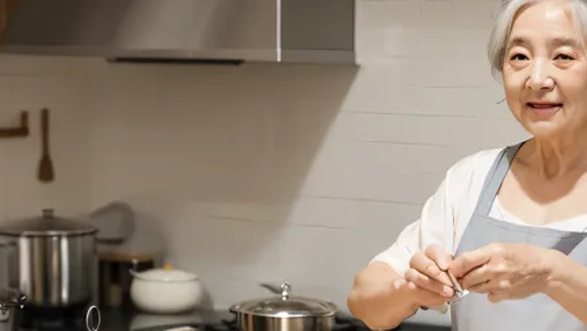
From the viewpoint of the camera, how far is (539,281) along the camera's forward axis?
224 centimetres

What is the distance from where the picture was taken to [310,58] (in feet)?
12.5

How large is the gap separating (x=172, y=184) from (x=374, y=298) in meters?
2.15

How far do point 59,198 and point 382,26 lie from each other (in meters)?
1.43

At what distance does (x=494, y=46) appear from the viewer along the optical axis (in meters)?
2.56

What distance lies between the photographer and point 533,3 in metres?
2.48

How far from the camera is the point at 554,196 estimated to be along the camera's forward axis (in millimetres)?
2541

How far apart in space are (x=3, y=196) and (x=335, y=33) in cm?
135

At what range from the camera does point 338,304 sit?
13.5ft

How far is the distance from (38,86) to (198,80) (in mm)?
585

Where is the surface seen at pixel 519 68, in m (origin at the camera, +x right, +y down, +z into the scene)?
(0.43, -0.18, 2.47)

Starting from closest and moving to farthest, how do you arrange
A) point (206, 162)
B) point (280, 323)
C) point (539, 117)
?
1. point (539, 117)
2. point (280, 323)
3. point (206, 162)

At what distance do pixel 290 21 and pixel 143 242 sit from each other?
127cm

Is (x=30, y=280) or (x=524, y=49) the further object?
(x=30, y=280)

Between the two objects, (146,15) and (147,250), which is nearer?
(146,15)

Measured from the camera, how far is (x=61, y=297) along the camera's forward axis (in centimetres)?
432

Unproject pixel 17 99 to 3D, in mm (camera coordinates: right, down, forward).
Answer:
(-952, -229, 4516)

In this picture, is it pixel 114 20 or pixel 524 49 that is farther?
pixel 114 20

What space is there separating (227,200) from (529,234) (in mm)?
2019

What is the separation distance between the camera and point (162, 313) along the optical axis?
4.35 m

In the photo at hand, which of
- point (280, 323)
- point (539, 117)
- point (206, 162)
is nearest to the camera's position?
point (539, 117)

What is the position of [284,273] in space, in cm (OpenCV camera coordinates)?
(-3, 36, 427)

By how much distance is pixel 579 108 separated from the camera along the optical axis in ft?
8.04
